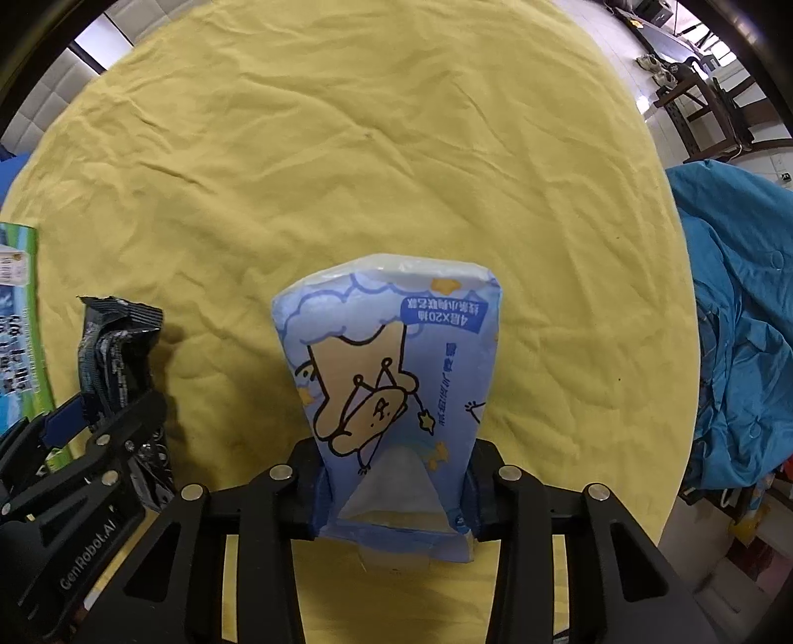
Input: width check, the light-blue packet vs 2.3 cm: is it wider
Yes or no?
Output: Yes.
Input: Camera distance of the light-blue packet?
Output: About 7.4 cm from the camera.
